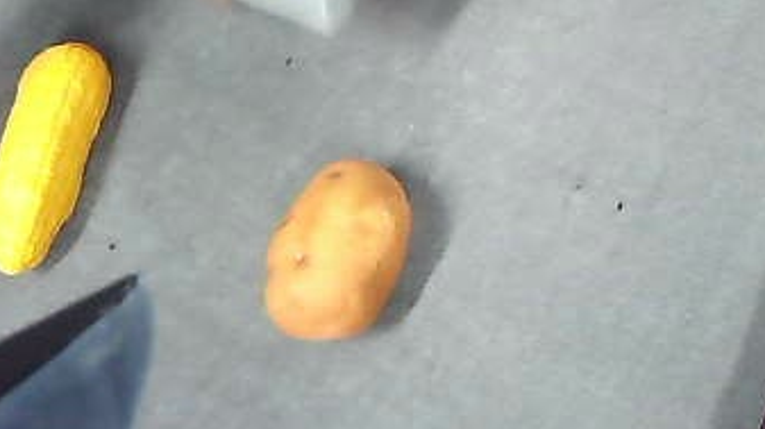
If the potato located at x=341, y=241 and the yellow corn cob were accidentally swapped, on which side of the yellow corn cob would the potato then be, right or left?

left

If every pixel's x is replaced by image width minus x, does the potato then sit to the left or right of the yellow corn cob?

left

